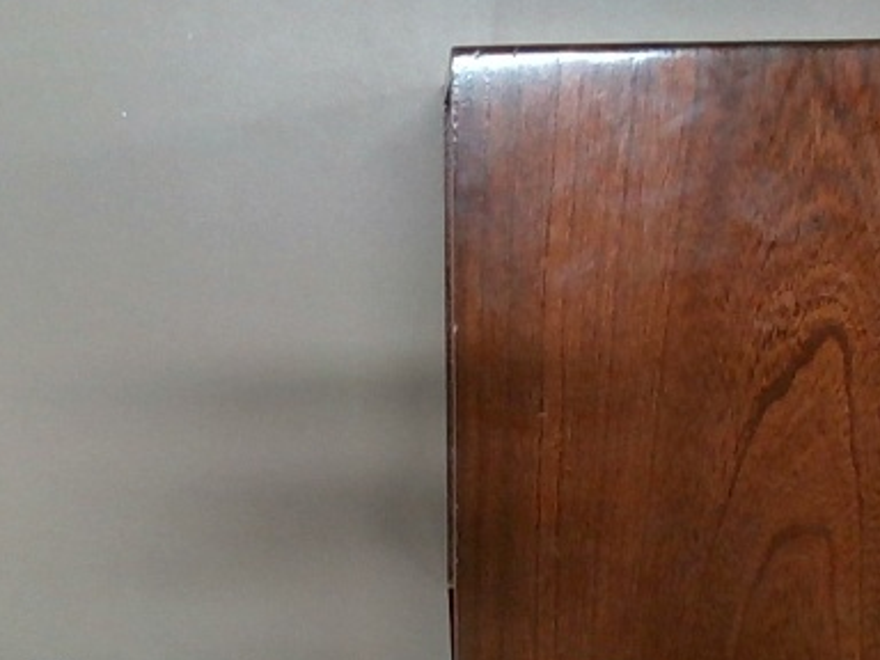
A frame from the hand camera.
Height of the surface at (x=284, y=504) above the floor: 0.0 centimeters
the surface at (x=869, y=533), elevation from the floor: 21.0 centimeters
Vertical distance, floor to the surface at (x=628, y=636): 20.9 centimeters
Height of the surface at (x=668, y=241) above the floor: 21.0 centimeters
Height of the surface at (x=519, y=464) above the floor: 21.0 centimeters
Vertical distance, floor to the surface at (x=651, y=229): 21.0 centimeters
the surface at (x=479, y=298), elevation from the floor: 21.0 centimeters
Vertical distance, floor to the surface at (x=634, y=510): 21.0 centimeters
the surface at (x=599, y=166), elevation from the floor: 21.0 centimeters
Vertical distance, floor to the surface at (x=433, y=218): 0.0 centimeters
